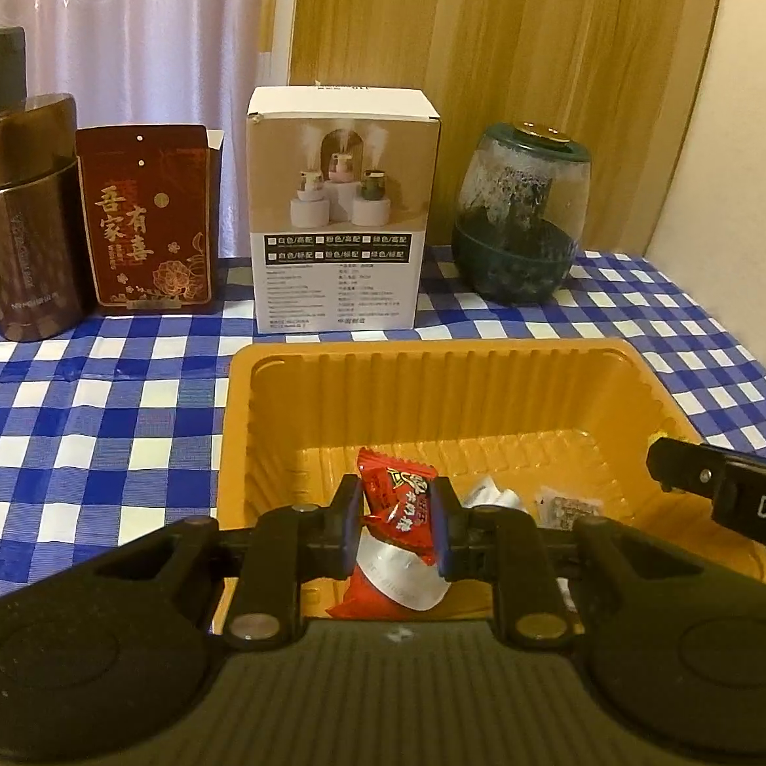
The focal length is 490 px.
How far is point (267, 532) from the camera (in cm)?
8.7
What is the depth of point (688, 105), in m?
0.496
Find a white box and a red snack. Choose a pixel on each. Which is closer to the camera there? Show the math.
White box: at (322, 270), depth ≈ 37.0 cm
Red snack: at (395, 483), depth ≈ 15.4 cm
Depths: 15.4 < 37.0
Closer to the camera: red snack
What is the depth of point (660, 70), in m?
0.458
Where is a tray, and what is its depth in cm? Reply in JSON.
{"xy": [566, 415], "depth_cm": 34.2}
